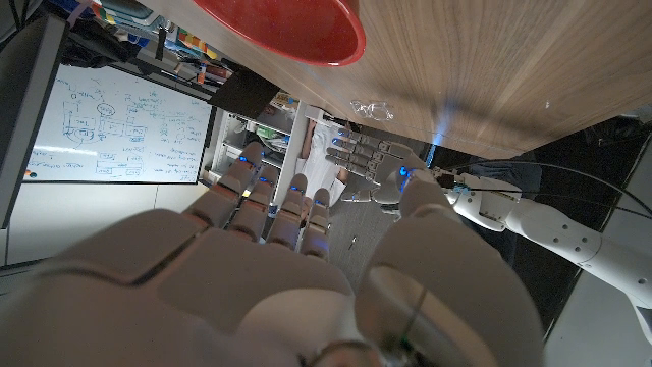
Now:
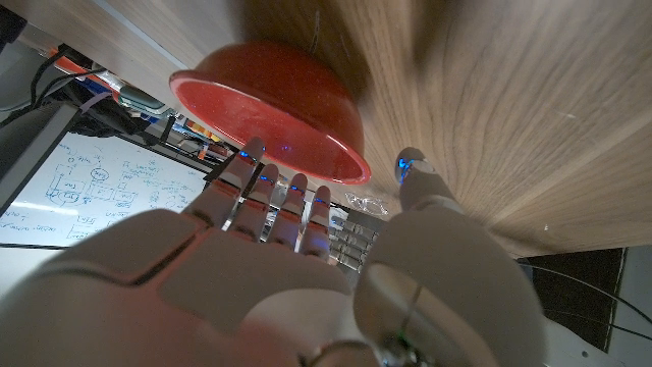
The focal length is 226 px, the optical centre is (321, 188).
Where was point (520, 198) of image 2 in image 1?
[521, 67]
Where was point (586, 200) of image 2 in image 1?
[585, 55]
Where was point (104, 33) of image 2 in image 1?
out of view
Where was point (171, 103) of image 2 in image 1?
[159, 7]
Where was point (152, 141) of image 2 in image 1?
[147, 69]
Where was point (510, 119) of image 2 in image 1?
out of view
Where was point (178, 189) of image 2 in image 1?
[185, 120]
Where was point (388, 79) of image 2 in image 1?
out of view
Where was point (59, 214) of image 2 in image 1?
[81, 152]
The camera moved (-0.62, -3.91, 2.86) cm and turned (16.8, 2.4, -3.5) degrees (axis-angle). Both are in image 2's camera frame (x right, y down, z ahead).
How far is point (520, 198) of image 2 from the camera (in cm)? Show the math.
In image 1: (521, 67)
Lens distortion: small, but non-square pixels can throw off triangulation
Depth by eye ≈ 23.7 cm
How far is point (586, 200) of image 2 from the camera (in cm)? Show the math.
In image 1: (585, 55)
Lens distortion: small, but non-square pixels can throw off triangulation
Depth by eye ≈ 19.2 cm
